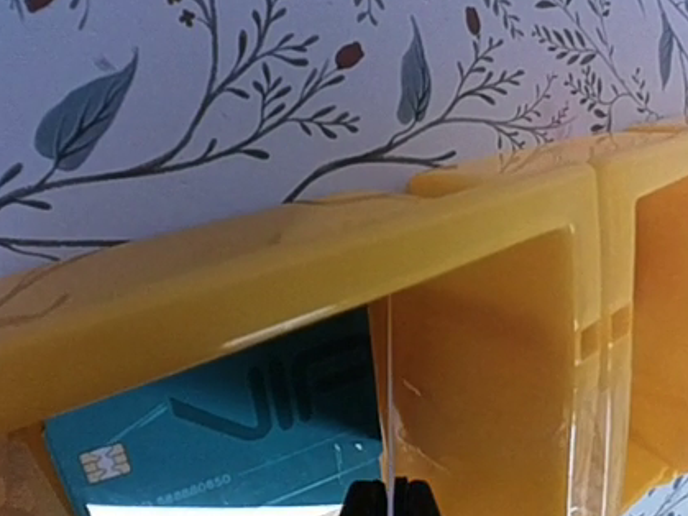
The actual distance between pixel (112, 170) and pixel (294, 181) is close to 0.049 meters.
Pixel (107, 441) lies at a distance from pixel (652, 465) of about 0.224 meters.
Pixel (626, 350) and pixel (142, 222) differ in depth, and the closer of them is pixel (626, 350).
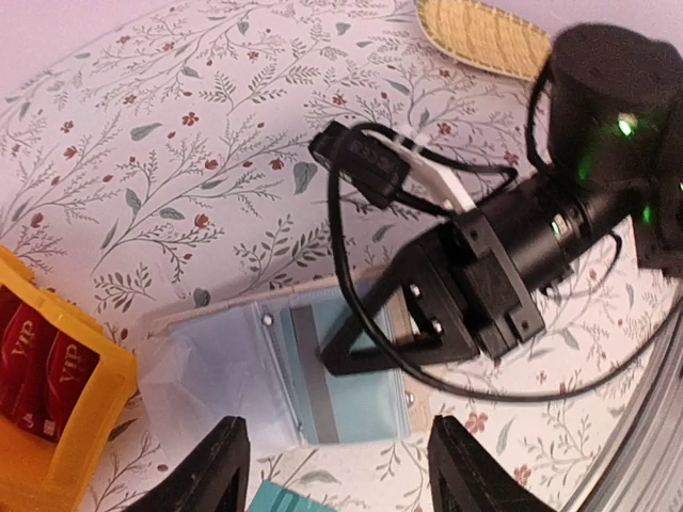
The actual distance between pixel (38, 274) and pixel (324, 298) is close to 0.244 meters.
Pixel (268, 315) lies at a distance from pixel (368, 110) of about 0.225 meters.
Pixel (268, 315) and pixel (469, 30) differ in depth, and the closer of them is pixel (268, 315).
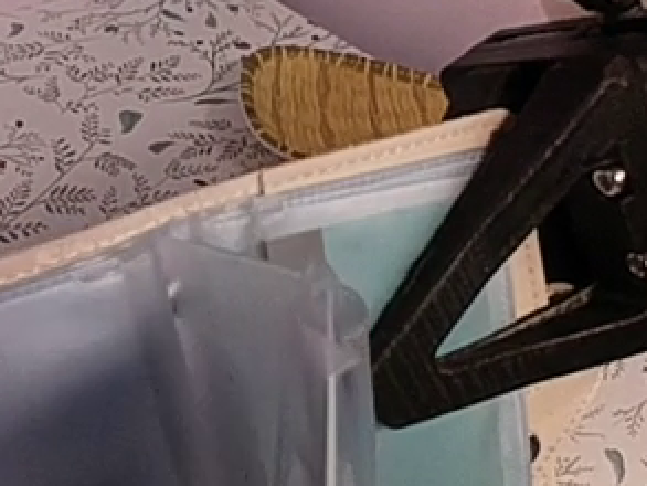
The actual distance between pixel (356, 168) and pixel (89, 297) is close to 0.054 meters.
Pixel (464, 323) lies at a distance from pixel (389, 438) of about 0.027 meters.
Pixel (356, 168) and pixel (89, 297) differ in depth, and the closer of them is pixel (89, 297).
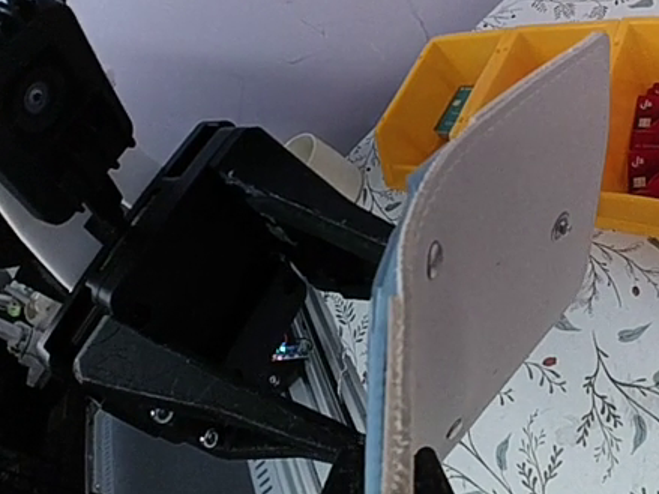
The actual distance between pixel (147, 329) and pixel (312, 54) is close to 0.604 meters.
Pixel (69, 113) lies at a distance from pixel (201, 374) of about 0.070 meters.
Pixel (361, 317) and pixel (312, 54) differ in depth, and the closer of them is pixel (361, 317).
